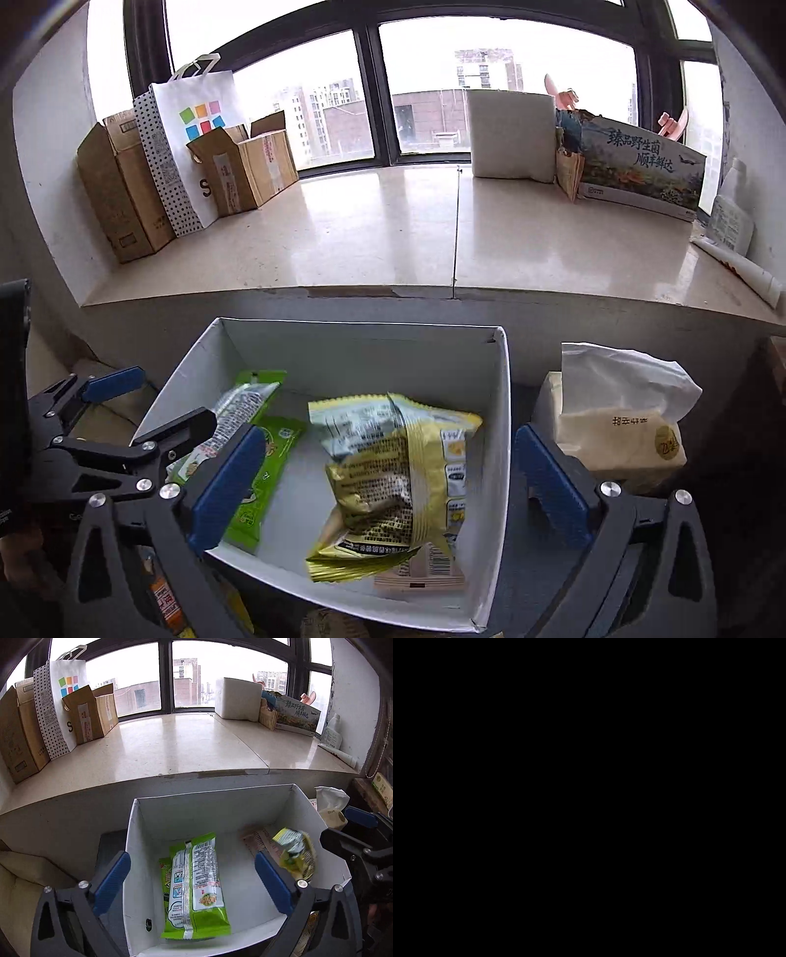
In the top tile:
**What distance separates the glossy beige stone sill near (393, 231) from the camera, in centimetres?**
~35.6 centimetres

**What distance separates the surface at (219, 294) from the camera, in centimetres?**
~32.4 centimetres

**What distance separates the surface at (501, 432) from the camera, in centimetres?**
~17.9 centimetres

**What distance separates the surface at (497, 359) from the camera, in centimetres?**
~22.9 centimetres

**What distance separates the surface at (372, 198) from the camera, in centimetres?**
~47.2 centimetres

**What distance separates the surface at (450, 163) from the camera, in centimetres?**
~62.4 centimetres

